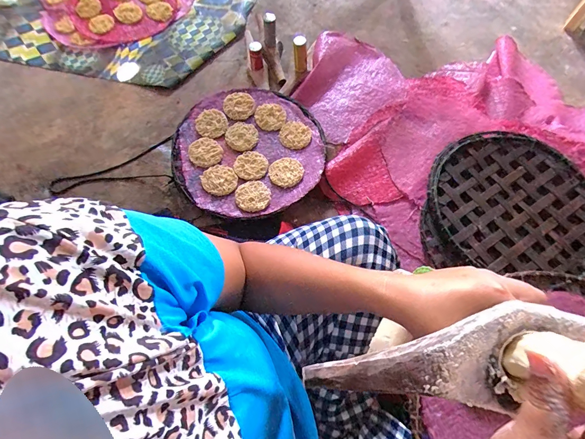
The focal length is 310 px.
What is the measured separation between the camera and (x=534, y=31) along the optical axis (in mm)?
990

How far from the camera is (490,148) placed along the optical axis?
2.354ft

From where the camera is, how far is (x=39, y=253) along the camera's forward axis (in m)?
0.16

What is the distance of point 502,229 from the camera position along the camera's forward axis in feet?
2.14

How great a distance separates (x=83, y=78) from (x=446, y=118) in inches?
37.42

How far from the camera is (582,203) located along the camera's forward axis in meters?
0.67

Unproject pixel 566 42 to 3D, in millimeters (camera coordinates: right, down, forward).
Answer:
(802, -518, 897)

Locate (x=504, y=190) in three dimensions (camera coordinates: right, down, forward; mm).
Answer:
(477, -65, 688)

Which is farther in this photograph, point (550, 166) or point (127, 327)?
point (550, 166)

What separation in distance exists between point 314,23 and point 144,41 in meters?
0.53

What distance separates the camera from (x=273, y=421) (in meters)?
0.28

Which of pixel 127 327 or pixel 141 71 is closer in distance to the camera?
pixel 127 327

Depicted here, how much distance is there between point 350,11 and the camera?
1.01m

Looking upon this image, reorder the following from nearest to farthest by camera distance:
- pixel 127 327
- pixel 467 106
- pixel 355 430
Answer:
pixel 127 327 → pixel 355 430 → pixel 467 106

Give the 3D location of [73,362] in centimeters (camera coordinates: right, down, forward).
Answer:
(-10.8, 7.1, 15.2)

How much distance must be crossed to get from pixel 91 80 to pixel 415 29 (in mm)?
964

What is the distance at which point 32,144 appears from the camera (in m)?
0.74

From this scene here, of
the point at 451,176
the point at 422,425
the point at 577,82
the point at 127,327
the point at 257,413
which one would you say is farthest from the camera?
the point at 577,82

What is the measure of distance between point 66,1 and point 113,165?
520 millimetres

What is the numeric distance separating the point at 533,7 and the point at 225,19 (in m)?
1.02

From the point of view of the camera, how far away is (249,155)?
2.375 ft

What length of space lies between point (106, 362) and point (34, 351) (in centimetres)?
3.2

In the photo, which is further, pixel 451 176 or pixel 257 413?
pixel 451 176
